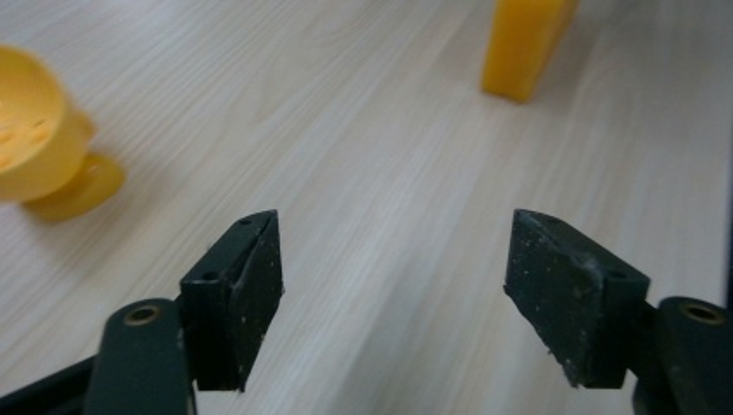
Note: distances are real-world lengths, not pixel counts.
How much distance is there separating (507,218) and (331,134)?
0.110 meters

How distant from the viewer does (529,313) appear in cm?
9.0

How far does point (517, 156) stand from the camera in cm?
20.6

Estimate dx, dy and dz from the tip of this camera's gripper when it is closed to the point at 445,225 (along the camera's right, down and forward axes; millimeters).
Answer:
(29, 1, 71)

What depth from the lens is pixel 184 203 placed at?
202 mm

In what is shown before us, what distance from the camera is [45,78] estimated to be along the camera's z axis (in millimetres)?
191

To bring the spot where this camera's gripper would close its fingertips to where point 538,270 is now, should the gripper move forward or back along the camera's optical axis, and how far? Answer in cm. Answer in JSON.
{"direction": "back", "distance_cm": 2.8}

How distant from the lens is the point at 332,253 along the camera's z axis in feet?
0.591

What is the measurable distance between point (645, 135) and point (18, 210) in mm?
352

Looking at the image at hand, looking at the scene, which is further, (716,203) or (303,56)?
(303,56)

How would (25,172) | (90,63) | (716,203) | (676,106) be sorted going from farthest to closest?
(90,63), (676,106), (716,203), (25,172)

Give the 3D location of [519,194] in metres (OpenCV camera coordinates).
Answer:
(0.078, -0.007, 0.193)

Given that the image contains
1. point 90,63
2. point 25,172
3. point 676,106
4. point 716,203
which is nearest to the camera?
point 25,172

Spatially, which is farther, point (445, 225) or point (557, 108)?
point (557, 108)

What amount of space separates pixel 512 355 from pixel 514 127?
0.129 metres

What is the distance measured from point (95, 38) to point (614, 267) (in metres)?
0.378

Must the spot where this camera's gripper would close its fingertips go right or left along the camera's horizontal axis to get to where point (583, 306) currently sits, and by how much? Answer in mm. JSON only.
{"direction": "right", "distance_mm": 32}

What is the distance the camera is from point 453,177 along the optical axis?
7.90 inches

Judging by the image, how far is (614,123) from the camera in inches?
8.48

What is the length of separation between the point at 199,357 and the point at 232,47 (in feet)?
0.870

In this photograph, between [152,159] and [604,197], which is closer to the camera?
[604,197]

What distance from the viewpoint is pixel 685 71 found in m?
0.237

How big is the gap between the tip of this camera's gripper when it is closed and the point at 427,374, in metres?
0.070

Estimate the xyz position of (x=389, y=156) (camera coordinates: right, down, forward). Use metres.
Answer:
(0.013, -0.029, 0.211)

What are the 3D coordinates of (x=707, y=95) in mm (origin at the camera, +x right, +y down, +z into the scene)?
(205, -67, 224)

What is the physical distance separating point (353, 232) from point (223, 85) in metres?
0.149

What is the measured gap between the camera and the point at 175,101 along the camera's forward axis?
249mm
